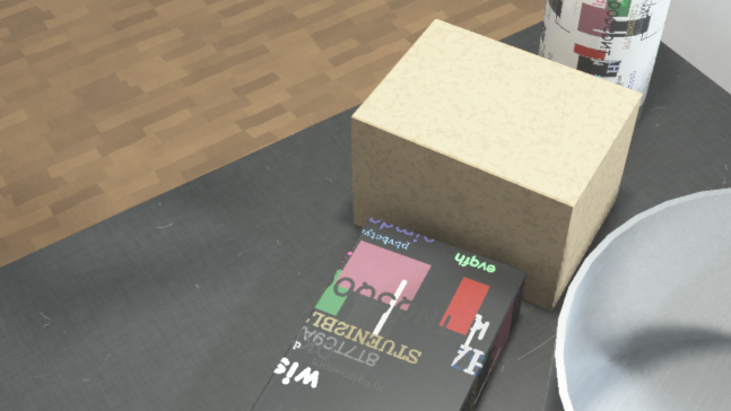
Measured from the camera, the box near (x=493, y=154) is 53.5 centimeters away.
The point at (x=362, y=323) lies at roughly 52.7 centimeters from the camera.
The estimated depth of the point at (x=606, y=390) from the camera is 53.9 centimeters.
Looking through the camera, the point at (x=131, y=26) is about 183.6 centimeters away.
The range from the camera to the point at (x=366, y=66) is 176.7 centimeters.
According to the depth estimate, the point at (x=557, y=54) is 63.0 centimeters from the camera.
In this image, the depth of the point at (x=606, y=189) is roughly 58.0 centimeters.
